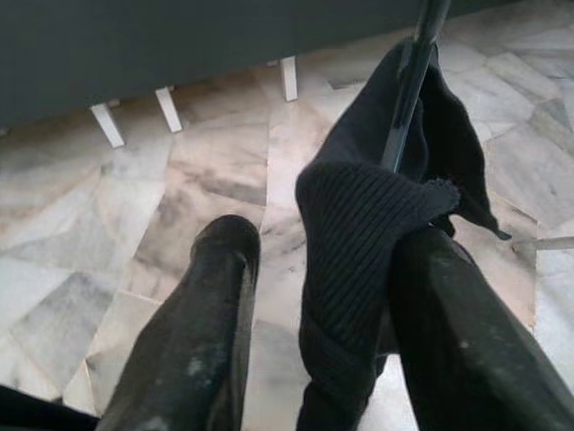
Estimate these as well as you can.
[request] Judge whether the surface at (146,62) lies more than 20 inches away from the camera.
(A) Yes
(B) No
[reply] A
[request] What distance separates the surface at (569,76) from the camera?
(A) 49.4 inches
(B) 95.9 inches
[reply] A
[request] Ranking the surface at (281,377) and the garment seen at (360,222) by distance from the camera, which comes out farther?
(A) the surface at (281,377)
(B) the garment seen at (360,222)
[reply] A
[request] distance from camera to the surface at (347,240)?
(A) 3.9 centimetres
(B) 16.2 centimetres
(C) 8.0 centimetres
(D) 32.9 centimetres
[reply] C
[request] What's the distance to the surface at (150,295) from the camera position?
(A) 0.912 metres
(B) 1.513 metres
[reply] A
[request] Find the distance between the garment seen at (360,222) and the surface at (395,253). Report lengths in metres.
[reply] 0.012 metres
